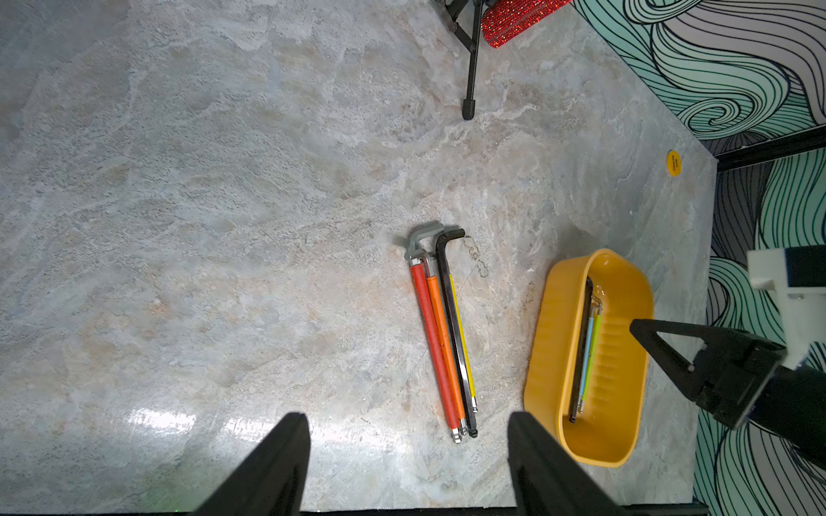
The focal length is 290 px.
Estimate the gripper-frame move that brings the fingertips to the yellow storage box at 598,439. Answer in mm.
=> 258 millimeters to the right, then 290 millimeters down, then 185 millimeters forward.
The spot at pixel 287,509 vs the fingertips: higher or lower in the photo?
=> Lower.
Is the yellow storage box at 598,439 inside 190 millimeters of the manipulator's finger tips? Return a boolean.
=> False
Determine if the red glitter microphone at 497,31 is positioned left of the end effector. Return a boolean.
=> False
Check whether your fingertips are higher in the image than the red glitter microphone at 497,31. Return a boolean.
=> False.
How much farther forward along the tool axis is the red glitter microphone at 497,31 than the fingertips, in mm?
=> 333 millimeters.
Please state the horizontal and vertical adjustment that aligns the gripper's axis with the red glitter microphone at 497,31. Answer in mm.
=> 100 millimeters to the right, then 158 millimeters up.
